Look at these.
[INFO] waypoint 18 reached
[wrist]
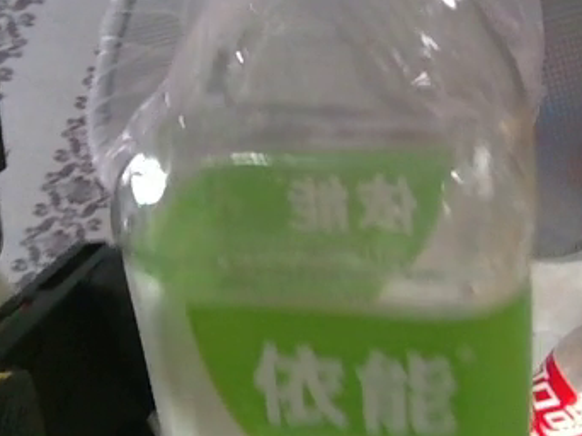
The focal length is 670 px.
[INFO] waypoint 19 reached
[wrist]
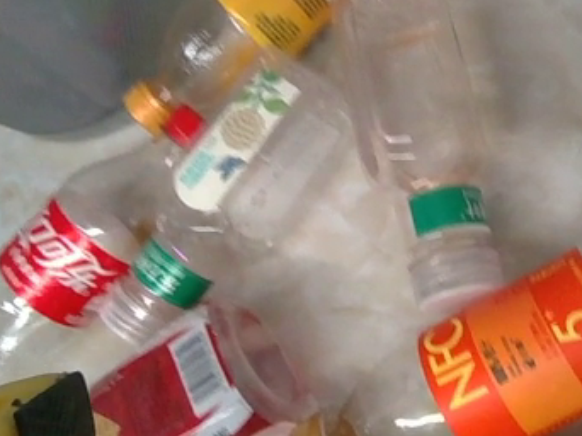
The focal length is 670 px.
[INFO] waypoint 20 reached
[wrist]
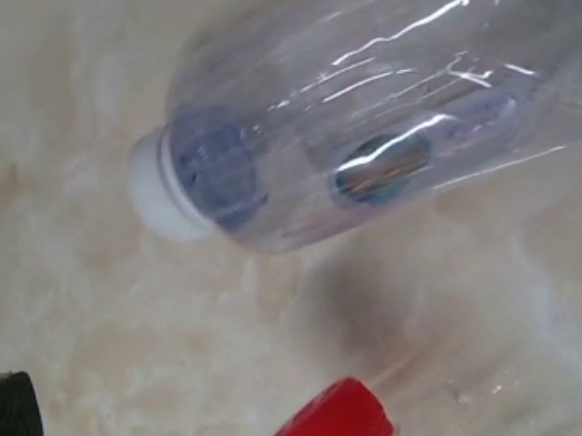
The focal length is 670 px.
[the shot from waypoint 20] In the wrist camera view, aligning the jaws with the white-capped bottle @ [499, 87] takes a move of 3.5 cm right and 1.3 cm up.
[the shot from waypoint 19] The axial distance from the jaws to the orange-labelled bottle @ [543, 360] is 11.8 cm.
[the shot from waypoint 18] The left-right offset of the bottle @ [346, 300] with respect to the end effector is 0.3 cm left.
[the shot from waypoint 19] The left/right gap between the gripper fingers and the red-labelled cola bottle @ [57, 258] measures 15.4 cm left.
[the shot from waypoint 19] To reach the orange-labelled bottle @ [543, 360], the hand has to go right.
